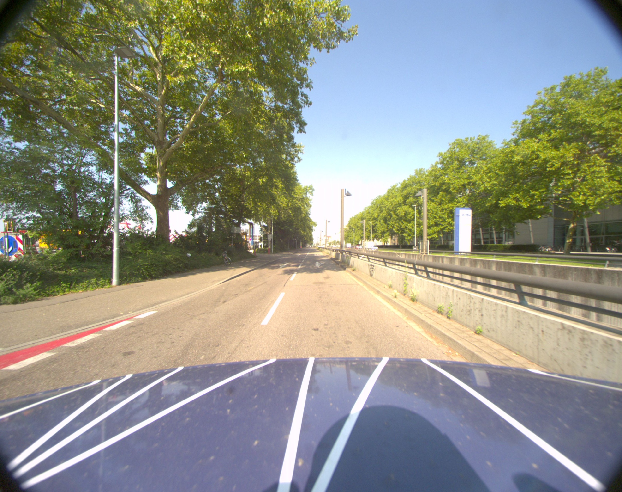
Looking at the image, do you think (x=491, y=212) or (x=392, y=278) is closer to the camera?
(x=392, y=278)

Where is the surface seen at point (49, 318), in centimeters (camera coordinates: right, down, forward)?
(-630, 167, 524)

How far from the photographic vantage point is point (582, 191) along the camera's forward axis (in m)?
16.4

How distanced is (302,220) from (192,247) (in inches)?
2020

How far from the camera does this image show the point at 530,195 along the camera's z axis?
1974 centimetres

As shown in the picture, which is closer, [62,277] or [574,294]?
[62,277]

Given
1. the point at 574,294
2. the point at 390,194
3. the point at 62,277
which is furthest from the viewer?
the point at 390,194

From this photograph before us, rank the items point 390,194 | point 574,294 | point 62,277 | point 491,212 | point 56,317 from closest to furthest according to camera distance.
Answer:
1. point 56,317
2. point 62,277
3. point 574,294
4. point 491,212
5. point 390,194

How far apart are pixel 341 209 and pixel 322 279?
10948 millimetres

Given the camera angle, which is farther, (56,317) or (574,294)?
(574,294)

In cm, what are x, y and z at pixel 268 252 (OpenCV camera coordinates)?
(-787, 80, 3904)

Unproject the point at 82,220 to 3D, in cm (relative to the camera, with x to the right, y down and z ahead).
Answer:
(-895, -109, 850)

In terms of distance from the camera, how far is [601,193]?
15583mm

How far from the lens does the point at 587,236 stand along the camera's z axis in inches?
1413

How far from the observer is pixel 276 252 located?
42082mm

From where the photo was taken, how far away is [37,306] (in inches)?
235

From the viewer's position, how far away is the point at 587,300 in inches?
322

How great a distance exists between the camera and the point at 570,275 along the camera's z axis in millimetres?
8743

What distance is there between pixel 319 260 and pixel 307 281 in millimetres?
13825

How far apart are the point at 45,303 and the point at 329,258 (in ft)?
73.4

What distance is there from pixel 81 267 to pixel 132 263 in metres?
1.55

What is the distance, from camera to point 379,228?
216 ft

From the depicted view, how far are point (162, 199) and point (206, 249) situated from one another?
5.09 meters
